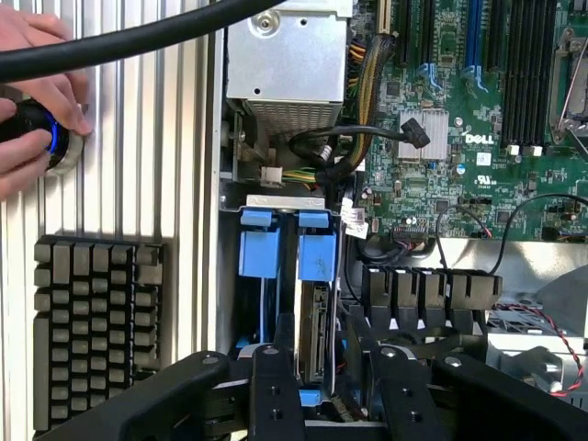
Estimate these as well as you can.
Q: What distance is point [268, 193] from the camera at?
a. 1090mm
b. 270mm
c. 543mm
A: b.
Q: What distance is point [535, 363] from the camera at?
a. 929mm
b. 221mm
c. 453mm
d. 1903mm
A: b.
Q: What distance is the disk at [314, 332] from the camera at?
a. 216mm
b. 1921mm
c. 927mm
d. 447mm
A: a.
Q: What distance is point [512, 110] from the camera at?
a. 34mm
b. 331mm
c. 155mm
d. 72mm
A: b.
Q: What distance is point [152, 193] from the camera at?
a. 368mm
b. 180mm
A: a.
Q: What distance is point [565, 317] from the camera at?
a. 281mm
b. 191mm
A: a.
